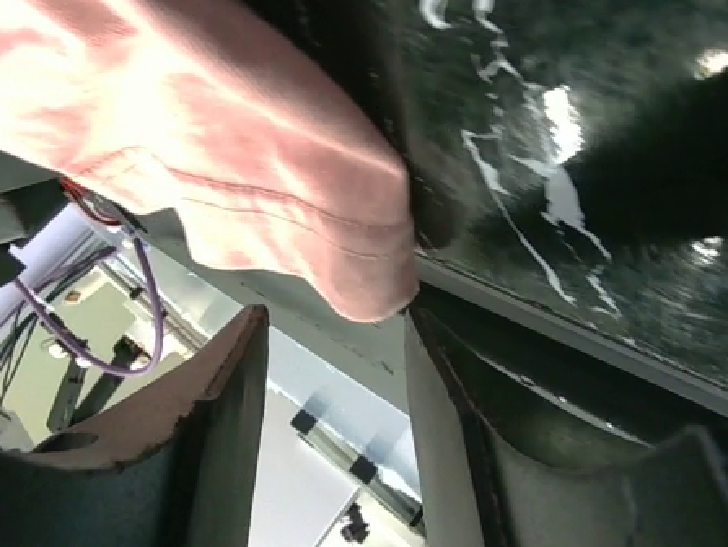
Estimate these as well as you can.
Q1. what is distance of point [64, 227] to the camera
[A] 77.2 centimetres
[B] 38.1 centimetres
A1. [A]

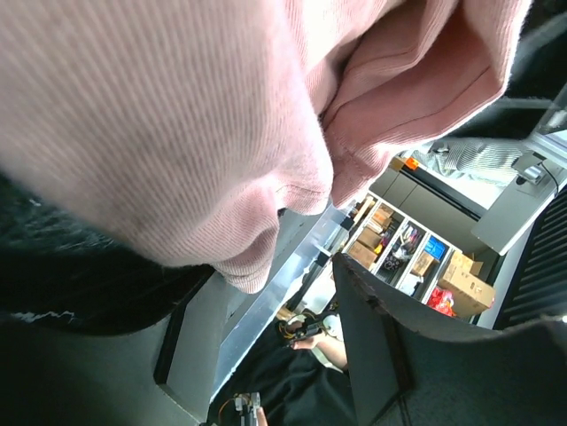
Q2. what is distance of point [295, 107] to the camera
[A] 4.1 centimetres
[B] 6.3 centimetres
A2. [B]

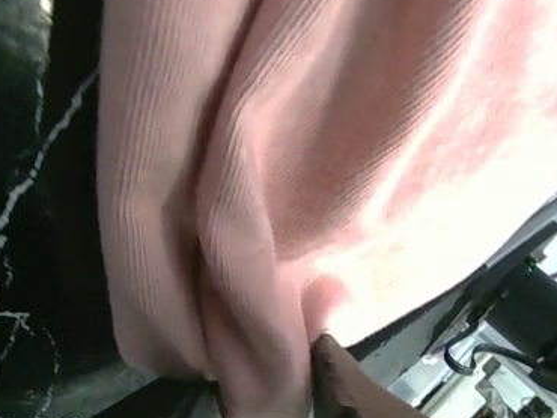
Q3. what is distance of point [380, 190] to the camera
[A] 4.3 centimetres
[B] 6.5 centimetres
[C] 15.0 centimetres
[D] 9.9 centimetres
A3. [D]

